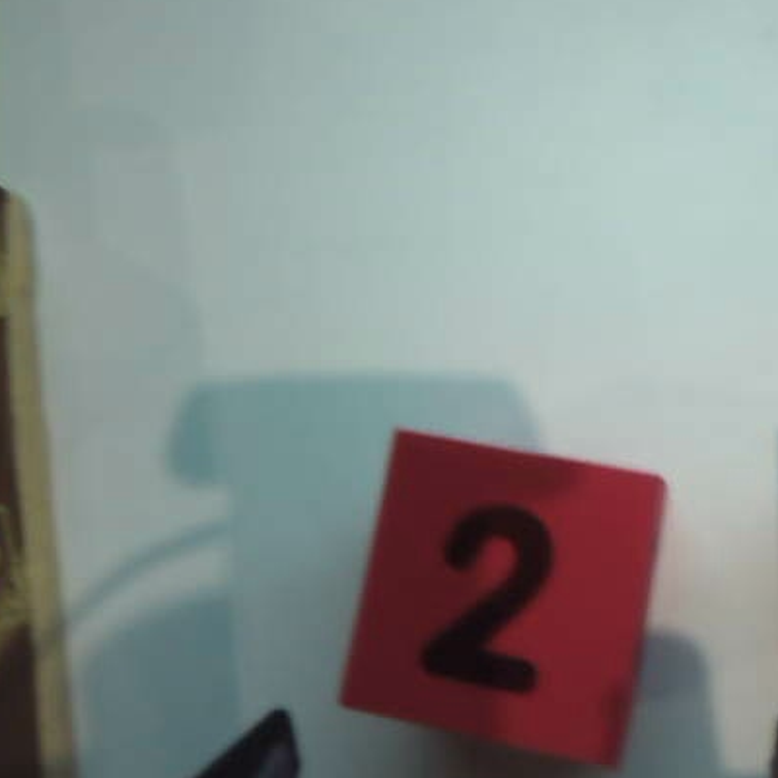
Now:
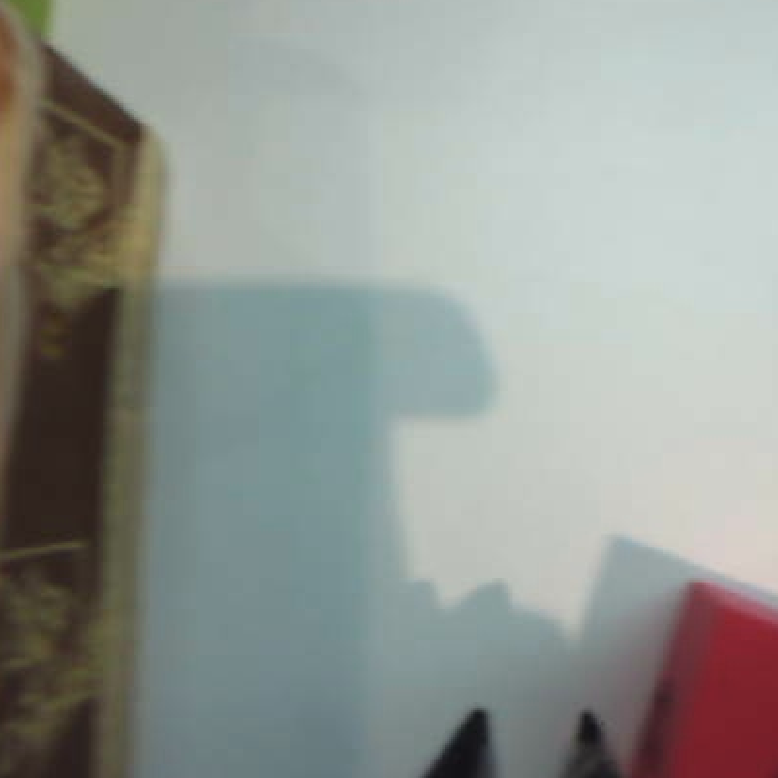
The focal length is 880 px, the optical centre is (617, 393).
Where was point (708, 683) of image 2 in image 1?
[401, 491]
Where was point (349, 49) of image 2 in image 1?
[155, 103]
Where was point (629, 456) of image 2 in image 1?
[411, 373]
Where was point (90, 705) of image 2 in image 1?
[25, 626]
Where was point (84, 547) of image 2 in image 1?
[5, 511]
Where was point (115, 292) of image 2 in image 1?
[4, 320]
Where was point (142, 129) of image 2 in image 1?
[5, 192]
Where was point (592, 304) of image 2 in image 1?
[367, 262]
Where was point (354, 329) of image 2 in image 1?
[188, 315]
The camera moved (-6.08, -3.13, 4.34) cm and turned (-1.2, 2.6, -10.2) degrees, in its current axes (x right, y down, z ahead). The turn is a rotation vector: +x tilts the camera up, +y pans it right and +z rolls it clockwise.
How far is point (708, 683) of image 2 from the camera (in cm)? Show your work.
Same point in image 1: (401, 491)
Lens distortion: small
Without the rotation = (401, 491) rotated by (1.2, -2.6, 10.2) degrees = (346, 430)
Shift in x = 346 − 708 = -362 px
Pixels from centre = 346 − 617 = -271 px
Depth = (focal length × move right − pixels from centre × move ahead) / shift = (880 × (-6.08) − (-271) × 4.34) / (-362) = (-5350.4 − (-1176.14)) / (-362) = -4174.26 / (-362) = 11.5 cm
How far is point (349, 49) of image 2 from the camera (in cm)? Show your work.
Same point in image 1: (155, 103)
Lens distortion: small
Without the rotation = (155, 103) rotated by (1.2, -2.6, 10.2) degrees = (162, -8)
Shift in x = 162 − 349 = -187 px
Pixels from centre = 162 − 617 = -455 px
Depth = (focal length × move right − pixels from centre × move ahead) / shift = (880 × (-6.08) − (-455) × 4.34) / (-187) = (-5350.4 − (-1974.7)) / (-187) = -3375.7 / (-187) = 18.1 cm
